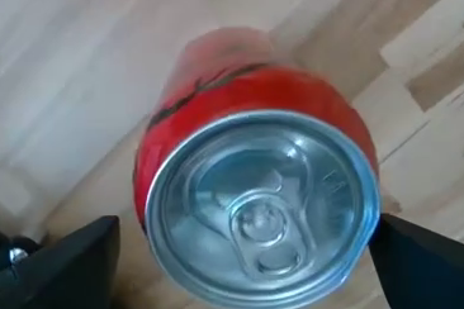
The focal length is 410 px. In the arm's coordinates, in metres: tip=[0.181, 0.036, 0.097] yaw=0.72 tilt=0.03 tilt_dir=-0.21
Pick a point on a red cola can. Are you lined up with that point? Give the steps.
Red cola can: pixel (256, 189)
Spot straight below the gripper: (248, 234)
Gap right in the picture ≈ 0.000 m
Gap up in the picture ≈ 0.018 m
Picture right, in the arm's axes = (cos(yaw), sin(yaw)) = (cos(0.72), sin(0.72)) = (0.752, 0.659)
Picture up, in the arm's axes = (-sin(yaw), cos(yaw)) = (-0.659, 0.752)
Move = gap right × picture right + gap up × picture up = 0.000 × (0.752, 0.659) + 0.018 × (-0.659, 0.752) = (-0.012, 0.014) m
Target = tip + move = (0.181, 0.036) + (-0.012, 0.014) = (0.169, 0.050) m
Length of the move = √((-0.012)² + 0.014²) = 0.018 m
Lined up (within 0.02 m)? 0.018 < 0.02, so yes
